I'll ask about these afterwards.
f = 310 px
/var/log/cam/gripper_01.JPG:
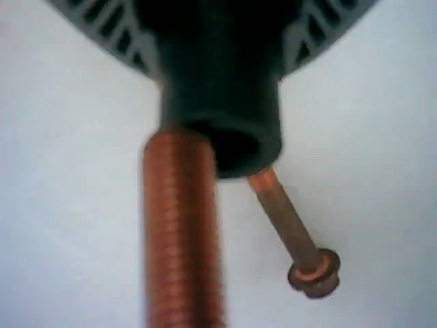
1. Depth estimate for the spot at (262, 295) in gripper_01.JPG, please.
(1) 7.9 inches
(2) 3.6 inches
(1)
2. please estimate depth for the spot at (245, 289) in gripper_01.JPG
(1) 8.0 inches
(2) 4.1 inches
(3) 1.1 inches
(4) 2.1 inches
(1)
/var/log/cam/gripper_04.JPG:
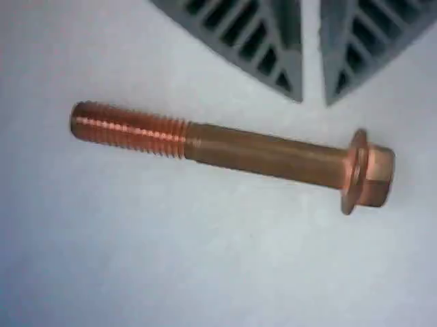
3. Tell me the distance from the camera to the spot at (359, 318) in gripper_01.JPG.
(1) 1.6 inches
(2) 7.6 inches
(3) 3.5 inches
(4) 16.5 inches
(2)
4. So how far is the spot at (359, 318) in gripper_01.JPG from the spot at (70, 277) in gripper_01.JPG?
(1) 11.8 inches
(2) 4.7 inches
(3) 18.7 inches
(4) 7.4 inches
(4)
